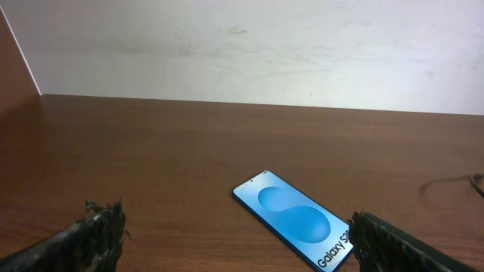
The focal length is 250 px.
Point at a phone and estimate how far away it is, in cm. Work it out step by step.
Position in the image: (305, 225)
Edges: (251, 178), (345, 259)
Span in the image = √((345 - 251)² + (259 - 178)²) = 124 px
Physical span ≈ 15.8 cm
Depth = focal length · physical span / span in the image = 250 · 15.8 / 124 = 31.9 cm
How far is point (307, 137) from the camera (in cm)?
49.2
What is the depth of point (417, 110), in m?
0.609
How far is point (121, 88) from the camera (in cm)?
61.4
